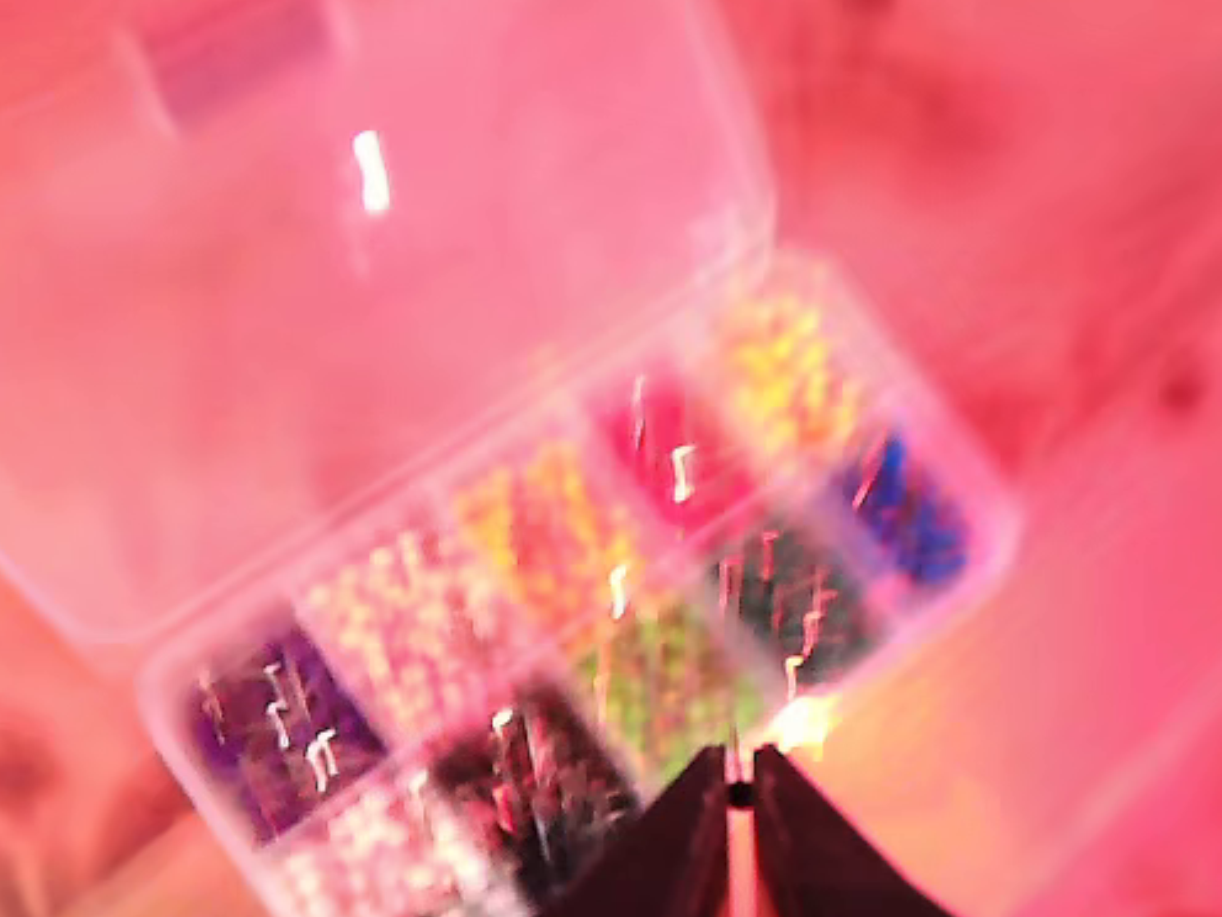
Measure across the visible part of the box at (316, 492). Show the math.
True size ≈ 14.3 cm
Edges: (71, 637), (771, 224)
Apparent size = sqrt((771 - 71)^2 + (637 - 224)^2) = 813 px
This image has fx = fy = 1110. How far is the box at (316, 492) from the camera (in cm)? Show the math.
Distance = focal length * true size / apparent size = 1110 * 14.3 / 813 = 19.5 cm
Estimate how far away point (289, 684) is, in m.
0.173
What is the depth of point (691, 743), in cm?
17.7
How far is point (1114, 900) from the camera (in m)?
0.192
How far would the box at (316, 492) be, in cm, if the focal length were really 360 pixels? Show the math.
Distance = focal length * true size / apparent size = 360 * 14.3 / 813 = 6.3 cm
